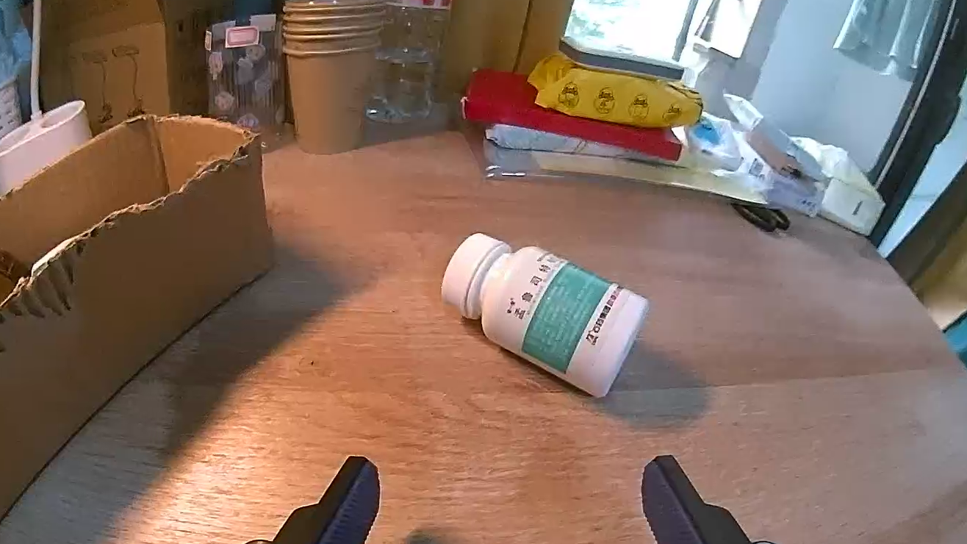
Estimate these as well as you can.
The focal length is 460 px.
From the image, the width of the white pill bottle is estimated at 40 mm.
The longest side of the white pill bottle is approximately 77 mm.
Going straight from the cardboard box @ (159, 203) to the white pill bottle @ (538, 306) covers 146 mm.
